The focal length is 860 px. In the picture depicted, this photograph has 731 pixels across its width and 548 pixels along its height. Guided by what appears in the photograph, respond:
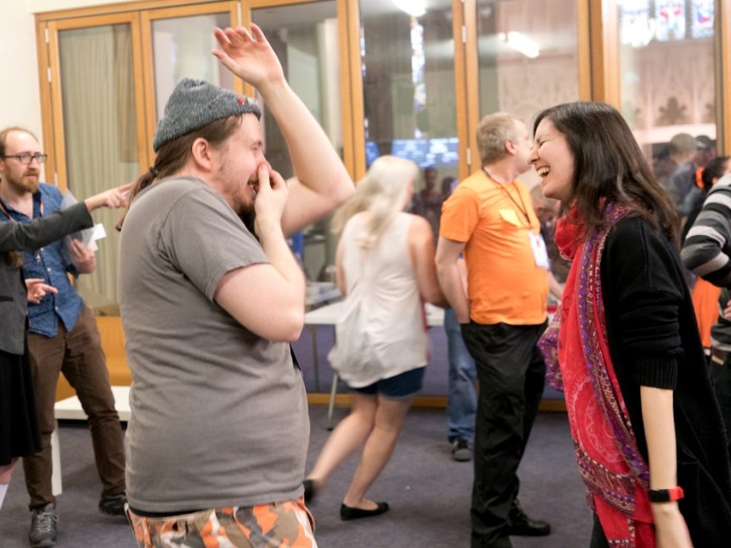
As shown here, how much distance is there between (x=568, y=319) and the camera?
181cm

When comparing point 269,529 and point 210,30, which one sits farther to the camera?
point 210,30

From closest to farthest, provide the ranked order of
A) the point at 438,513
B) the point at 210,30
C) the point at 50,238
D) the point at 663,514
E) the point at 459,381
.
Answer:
1. the point at 663,514
2. the point at 50,238
3. the point at 438,513
4. the point at 459,381
5. the point at 210,30

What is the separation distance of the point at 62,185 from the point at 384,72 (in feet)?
8.15

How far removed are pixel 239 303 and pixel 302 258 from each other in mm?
4737

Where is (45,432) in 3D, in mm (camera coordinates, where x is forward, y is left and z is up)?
(3486, 1302, -646)

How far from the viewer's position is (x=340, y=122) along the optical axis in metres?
5.73

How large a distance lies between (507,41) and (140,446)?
451 cm

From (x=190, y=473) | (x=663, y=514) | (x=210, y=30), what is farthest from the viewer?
(x=210, y=30)

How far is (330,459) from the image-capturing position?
136 inches

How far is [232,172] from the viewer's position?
144 centimetres

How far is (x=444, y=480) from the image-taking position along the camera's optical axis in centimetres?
410

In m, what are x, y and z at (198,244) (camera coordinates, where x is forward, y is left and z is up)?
(1.32, 0.26, 0.05)

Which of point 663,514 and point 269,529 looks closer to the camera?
point 269,529

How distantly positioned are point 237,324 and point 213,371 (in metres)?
0.08

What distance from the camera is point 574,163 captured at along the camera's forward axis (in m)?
1.80

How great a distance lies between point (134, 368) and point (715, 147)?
14.7 ft

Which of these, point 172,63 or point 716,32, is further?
point 172,63

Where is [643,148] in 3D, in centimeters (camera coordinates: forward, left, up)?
(524, -168, 76)

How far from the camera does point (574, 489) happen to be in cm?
388

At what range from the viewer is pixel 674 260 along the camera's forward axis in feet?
5.49

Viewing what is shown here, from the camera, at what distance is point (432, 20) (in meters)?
5.46

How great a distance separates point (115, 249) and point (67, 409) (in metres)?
1.53
